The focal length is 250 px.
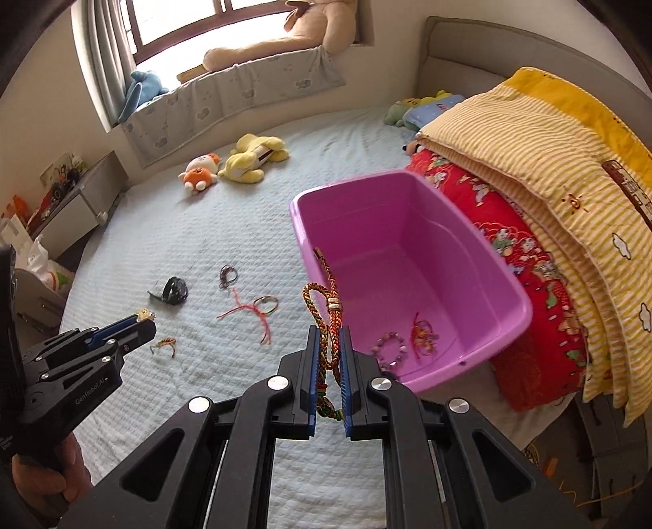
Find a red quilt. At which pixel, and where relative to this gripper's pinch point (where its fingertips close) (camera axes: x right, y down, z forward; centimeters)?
(525, 285), offset (27.8, -2.7, 14.2)

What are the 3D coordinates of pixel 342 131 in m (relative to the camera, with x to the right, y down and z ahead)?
(0.068, -0.653, 0.976)

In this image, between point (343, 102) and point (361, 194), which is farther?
point (343, 102)

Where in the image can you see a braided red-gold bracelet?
(326, 309)

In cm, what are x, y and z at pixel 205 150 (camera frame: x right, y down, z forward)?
(-62.8, -65.8, 106.3)

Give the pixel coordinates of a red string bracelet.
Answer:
[424,333]

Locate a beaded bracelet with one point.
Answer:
(390, 350)

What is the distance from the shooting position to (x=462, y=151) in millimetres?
357

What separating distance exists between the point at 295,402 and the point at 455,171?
49.8 centimetres

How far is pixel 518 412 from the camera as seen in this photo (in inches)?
11.84

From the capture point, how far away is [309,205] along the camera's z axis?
423 mm

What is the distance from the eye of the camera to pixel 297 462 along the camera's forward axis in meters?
0.319

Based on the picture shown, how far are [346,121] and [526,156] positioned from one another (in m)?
1.002

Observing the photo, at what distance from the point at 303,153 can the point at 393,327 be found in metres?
0.751

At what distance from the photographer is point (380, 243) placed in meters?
0.547

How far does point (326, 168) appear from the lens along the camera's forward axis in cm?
78.9

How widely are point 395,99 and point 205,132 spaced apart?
106.8cm

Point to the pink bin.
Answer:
(412,280)

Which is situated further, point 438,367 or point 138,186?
point 138,186

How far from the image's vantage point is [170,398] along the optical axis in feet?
1.277

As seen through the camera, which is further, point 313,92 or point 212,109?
point 313,92

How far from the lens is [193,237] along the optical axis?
0.660 metres
